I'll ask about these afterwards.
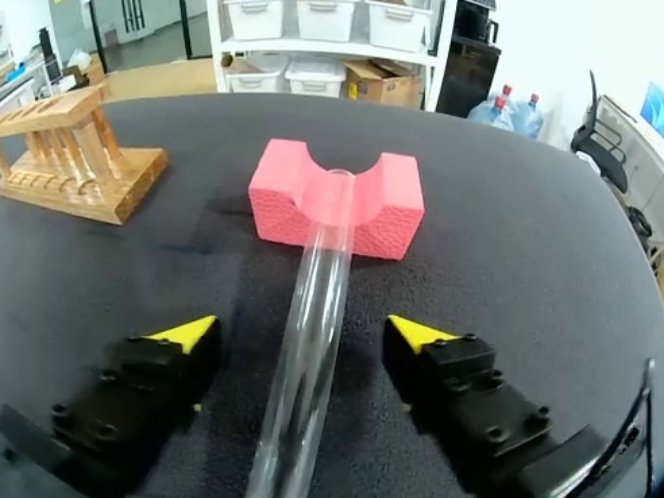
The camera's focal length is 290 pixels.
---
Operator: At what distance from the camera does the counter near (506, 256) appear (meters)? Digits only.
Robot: 0.162
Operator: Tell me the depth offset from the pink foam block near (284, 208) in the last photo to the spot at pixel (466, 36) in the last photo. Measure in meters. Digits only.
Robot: 1.012
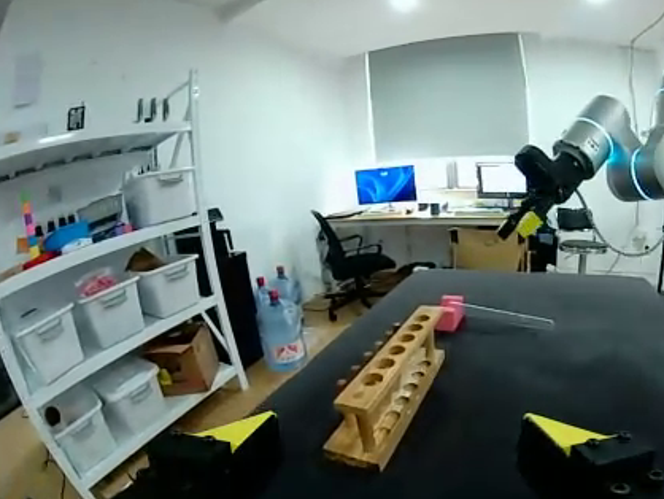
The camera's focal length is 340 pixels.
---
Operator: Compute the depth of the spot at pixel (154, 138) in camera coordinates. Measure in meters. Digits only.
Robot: 1.531
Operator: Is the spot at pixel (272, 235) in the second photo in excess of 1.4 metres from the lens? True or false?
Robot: True.
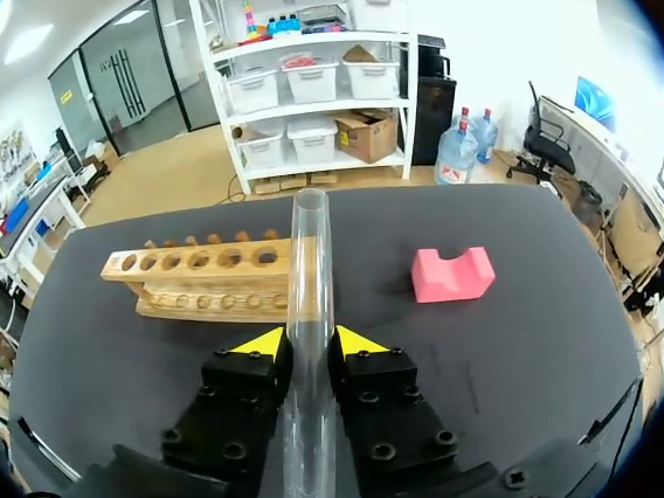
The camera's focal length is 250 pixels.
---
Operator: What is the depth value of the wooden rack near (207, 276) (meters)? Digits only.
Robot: 0.177
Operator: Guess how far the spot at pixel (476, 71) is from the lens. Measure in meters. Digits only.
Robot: 1.369
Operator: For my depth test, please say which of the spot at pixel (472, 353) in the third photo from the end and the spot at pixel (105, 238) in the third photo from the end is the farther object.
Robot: spot at pixel (105, 238) in the third photo from the end
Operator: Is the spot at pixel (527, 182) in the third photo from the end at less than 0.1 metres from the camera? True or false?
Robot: False.
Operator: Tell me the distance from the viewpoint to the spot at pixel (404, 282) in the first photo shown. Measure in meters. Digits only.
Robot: 0.146
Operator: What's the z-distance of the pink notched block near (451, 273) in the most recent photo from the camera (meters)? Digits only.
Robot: 0.234
